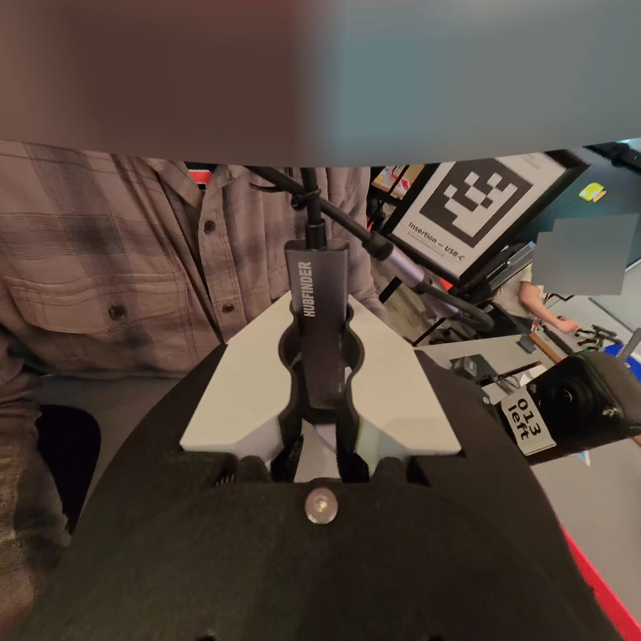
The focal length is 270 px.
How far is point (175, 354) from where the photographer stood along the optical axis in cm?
29.8

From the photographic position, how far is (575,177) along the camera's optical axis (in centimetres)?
50.0

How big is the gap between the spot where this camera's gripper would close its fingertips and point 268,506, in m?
0.115

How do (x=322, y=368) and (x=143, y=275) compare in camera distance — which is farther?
(x=143, y=275)

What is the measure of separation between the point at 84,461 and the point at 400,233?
66.2 cm

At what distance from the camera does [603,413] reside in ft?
0.452

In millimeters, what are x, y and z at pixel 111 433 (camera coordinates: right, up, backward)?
(-231, -124, -296)

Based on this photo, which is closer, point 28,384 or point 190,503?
point 190,503

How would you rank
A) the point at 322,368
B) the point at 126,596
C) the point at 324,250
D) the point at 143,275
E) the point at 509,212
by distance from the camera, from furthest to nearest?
1. the point at 509,212
2. the point at 143,275
3. the point at 322,368
4. the point at 324,250
5. the point at 126,596

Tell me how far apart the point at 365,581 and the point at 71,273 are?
23.6cm

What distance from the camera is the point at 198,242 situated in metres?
0.243

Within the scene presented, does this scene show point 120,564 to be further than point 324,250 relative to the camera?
No

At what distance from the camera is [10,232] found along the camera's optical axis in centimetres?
15.0

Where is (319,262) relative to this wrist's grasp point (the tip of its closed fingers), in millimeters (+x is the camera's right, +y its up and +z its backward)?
(0, 6, 56)

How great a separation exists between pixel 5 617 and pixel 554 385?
40.0 centimetres

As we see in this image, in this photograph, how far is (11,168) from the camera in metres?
0.140

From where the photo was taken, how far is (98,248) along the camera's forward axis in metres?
0.187

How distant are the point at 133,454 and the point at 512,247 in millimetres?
2369

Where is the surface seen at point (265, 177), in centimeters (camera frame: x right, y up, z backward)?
(-1.7, 4.5, -8.5)

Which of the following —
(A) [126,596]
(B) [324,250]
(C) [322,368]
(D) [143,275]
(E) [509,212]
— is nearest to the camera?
(A) [126,596]

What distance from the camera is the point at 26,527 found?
0.215 metres

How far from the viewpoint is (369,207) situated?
2.515 meters

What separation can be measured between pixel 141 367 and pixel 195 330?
75 mm

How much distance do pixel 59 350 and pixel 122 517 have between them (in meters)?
0.253

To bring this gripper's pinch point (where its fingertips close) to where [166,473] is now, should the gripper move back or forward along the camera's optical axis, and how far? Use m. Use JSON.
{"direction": "back", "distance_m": 0.095}

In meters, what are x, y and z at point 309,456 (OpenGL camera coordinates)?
(-0.016, -0.196, -0.386)

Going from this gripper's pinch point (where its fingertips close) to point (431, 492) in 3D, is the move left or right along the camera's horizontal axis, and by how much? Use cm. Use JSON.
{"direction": "right", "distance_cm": 2.1}
